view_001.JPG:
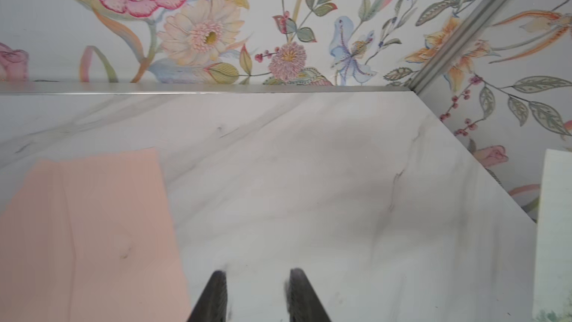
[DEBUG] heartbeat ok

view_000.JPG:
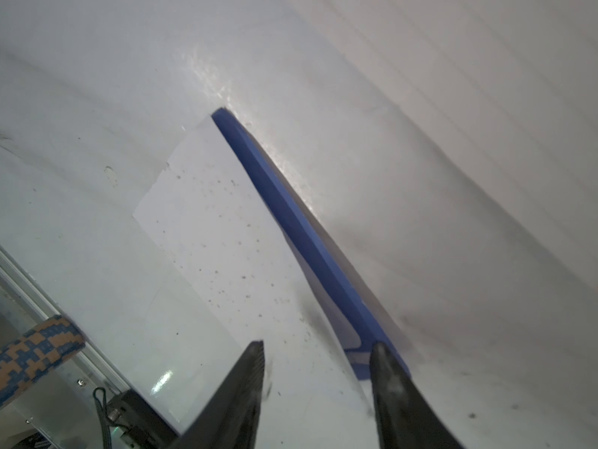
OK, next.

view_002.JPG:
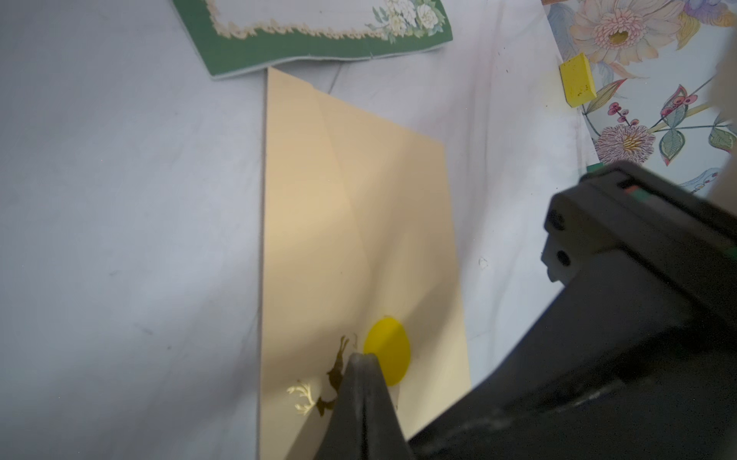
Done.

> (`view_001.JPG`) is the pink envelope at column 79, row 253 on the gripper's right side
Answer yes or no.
no
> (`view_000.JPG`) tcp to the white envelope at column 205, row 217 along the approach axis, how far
4.2 centimeters from the fingertips.
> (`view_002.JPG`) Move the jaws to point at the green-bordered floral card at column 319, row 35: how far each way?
Translate 2.0 centimeters to the left and 10.6 centimeters up.
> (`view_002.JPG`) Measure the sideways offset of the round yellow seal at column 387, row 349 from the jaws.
Approximately 0.9 centimeters to the right.
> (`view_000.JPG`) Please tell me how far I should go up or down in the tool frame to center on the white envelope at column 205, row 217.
Should be 3.5 centimeters up.
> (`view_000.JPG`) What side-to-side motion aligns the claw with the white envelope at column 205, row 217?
5.2 centimeters to the left or so.
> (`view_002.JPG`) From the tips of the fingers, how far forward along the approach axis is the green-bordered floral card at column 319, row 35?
Approximately 7.4 centimeters.
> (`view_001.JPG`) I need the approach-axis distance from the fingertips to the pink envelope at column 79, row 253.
About 11.0 centimeters, forward only.
